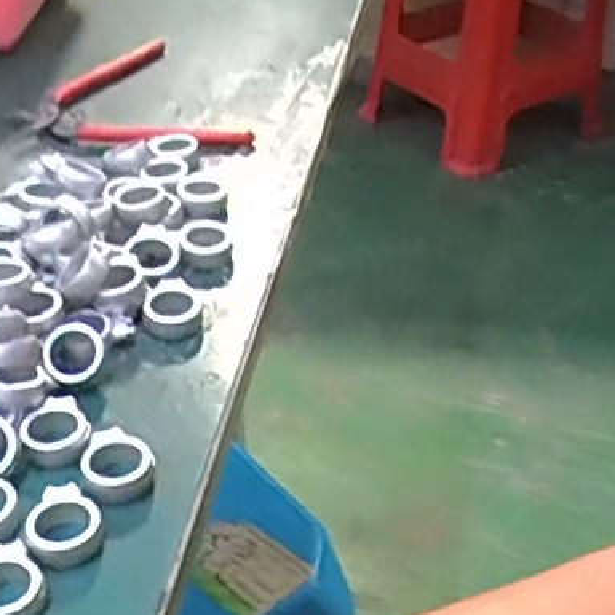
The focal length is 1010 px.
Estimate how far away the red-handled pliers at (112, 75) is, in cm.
58.4
